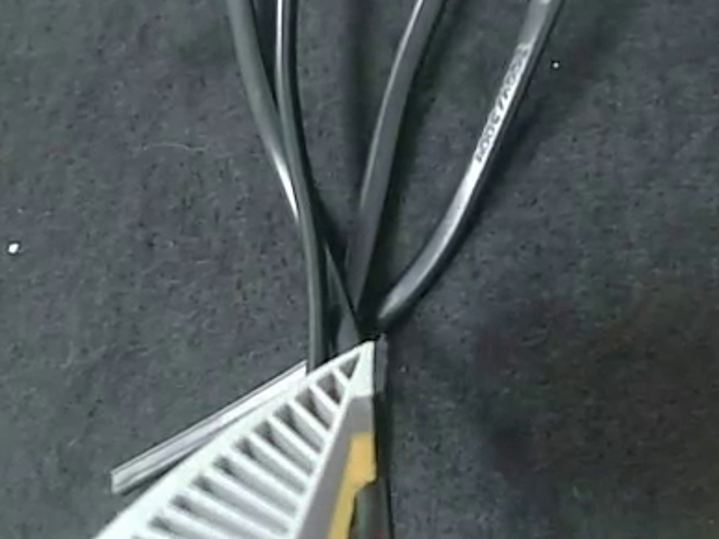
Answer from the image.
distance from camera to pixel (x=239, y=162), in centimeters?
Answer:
Approximately 16.6 centimeters.
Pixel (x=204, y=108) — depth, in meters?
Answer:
About 0.170 meters from the camera.
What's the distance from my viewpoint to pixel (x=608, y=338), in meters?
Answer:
Around 0.137 meters.
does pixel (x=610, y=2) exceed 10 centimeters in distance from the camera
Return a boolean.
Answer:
True
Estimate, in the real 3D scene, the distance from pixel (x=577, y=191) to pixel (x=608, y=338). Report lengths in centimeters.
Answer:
The distance is about 2.5 centimeters.
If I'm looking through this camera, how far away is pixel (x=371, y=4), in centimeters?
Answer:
Estimated at 15.7 centimeters.
